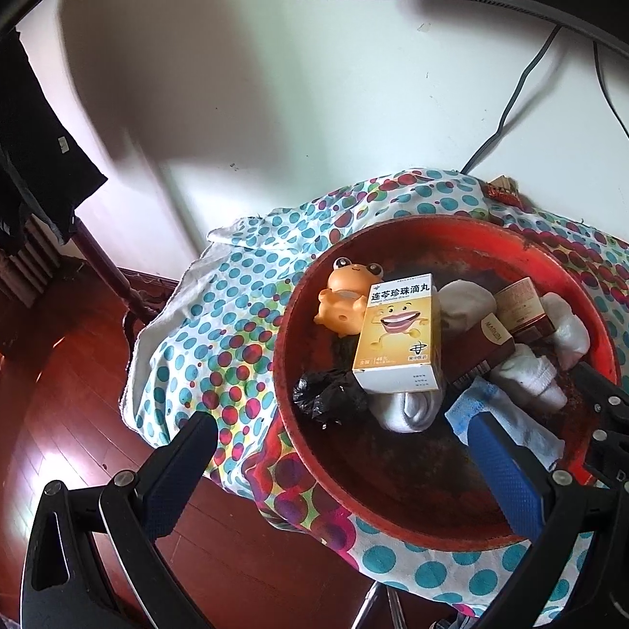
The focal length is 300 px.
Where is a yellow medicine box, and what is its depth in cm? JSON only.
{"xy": [398, 348], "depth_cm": 17.9}
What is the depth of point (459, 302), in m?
0.23
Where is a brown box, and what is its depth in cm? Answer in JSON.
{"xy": [471, 354], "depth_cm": 21.1}
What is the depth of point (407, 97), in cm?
32.2
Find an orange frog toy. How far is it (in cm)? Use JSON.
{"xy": [344, 298], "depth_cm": 23.6}
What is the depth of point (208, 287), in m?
0.53
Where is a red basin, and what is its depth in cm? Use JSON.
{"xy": [417, 487], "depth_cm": 19.8}
